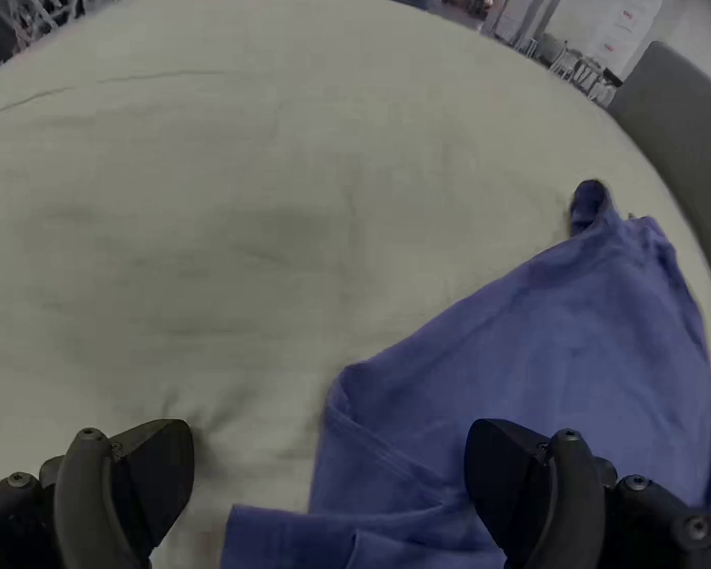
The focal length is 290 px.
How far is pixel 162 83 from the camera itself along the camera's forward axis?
286mm

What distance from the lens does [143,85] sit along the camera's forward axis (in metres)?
0.28

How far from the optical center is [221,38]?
0.31 m

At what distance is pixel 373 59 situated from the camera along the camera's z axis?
394 millimetres

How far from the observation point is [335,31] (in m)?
0.36

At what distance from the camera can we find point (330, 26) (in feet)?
1.18

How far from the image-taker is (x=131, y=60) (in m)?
0.26

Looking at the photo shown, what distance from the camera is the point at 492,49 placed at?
573mm

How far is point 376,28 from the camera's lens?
1.292ft
